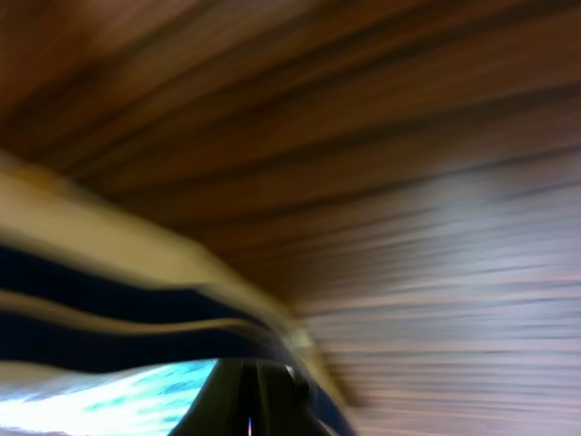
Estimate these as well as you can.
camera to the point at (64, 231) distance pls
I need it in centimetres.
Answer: 7.9 cm
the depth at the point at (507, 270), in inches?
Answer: 2.6 in
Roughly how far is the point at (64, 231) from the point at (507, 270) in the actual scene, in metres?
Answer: 0.083 m
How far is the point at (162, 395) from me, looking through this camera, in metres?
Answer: 0.103 m
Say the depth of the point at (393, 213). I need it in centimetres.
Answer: 6.3 cm
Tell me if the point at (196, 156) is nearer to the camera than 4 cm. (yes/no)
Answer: no
